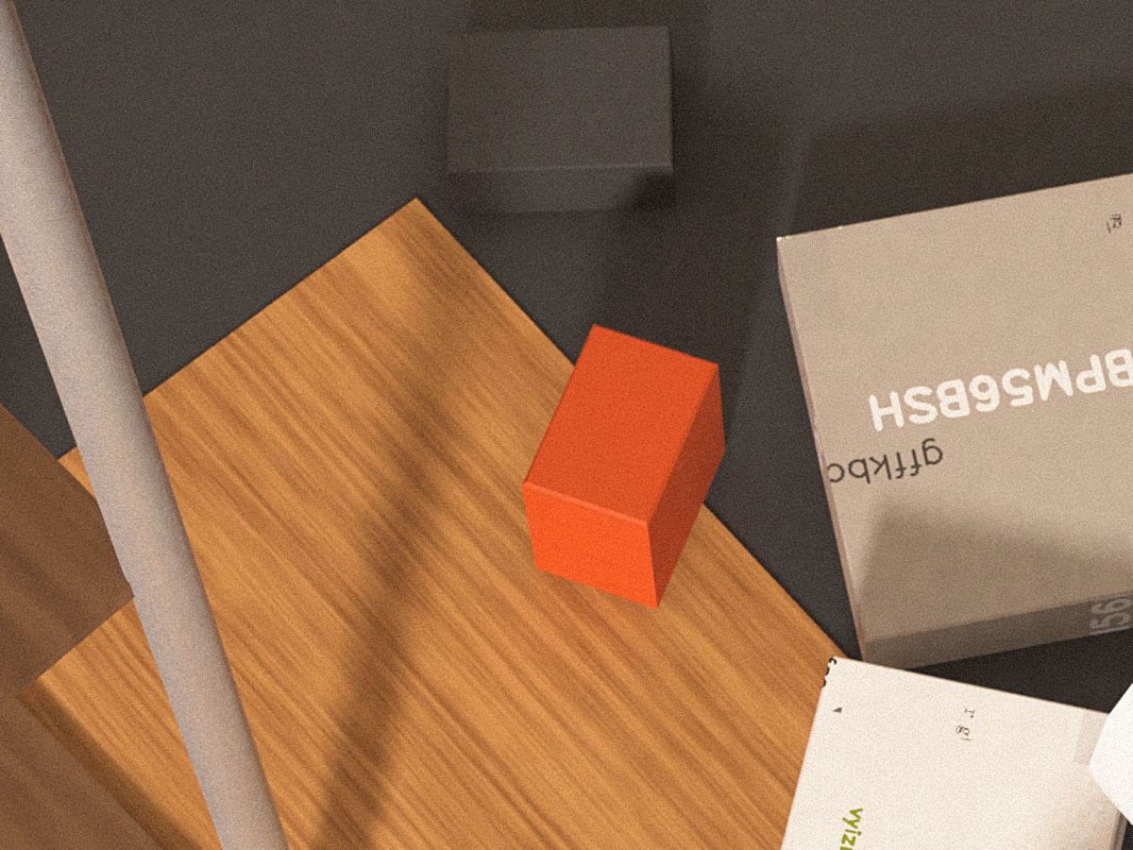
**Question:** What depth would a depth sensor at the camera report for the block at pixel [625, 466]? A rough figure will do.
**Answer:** The block at pixel [625, 466] lies at roughly 1.4 m from the camera.

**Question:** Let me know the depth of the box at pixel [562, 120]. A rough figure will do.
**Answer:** The box at pixel [562, 120] appears at a camera distance of 1.4 m.

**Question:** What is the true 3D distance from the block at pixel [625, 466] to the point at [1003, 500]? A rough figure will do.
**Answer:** In the real scene, the block at pixel [625, 466] and the point at [1003, 500] are separated by 0.1 m, point to point.

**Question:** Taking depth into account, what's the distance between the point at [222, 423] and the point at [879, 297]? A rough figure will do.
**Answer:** The real-world distance between the point at [222, 423] and the point at [879, 297] is approximately 0.2 m.

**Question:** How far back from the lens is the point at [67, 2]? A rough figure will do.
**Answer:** In camera coordinates, the point at [67, 2] has a depth of 1.5 m.

